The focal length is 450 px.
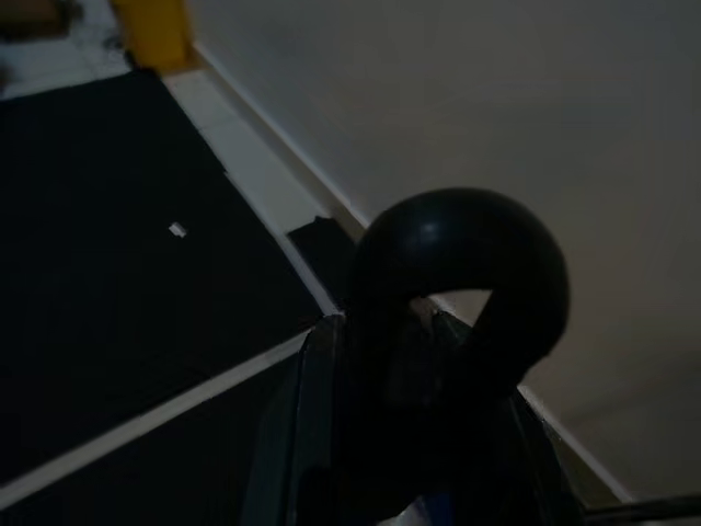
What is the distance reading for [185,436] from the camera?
2.849ft

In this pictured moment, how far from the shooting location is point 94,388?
90.2cm

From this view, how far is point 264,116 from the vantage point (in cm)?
136.3

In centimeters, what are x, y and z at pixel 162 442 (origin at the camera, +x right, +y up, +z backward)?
(-36.7, -34.8, -86.3)

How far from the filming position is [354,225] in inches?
46.15

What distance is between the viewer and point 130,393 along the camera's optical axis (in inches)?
35.53

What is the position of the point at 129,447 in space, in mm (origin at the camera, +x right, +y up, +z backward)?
(-427, -355, -855)

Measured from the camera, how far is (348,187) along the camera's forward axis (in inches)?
44.48

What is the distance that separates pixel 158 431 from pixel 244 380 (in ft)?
0.609

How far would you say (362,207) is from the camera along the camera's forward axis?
111.1 centimetres

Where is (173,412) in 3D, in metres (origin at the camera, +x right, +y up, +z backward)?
(-0.357, -0.300, -0.890)

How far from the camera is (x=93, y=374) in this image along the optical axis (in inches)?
36.11

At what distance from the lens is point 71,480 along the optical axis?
0.817 m
